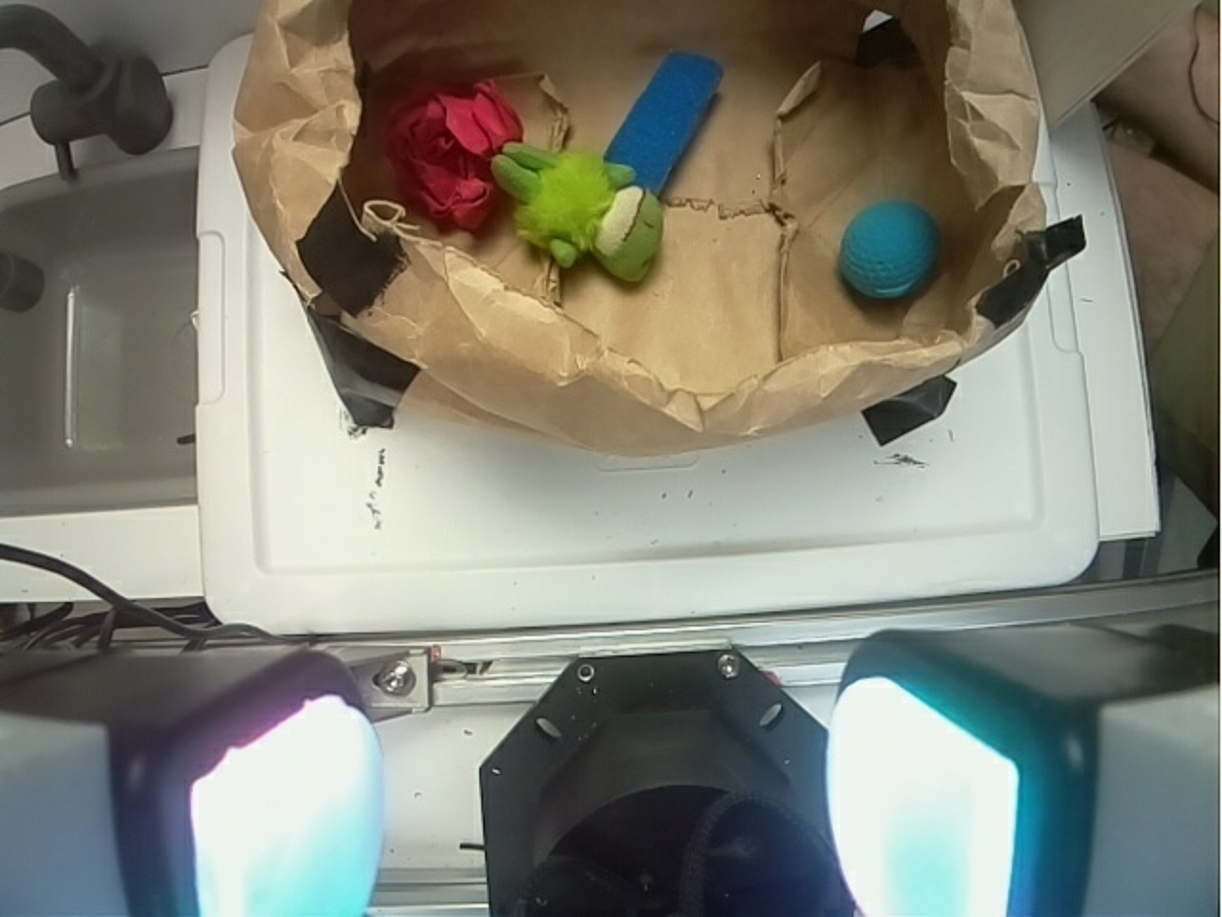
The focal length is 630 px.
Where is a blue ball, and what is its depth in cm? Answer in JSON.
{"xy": [890, 253], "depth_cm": 25.0}
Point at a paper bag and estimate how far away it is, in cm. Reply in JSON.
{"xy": [573, 373], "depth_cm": 15.7}
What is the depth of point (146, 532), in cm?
29.8
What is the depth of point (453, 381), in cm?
18.1
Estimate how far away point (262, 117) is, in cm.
19.0
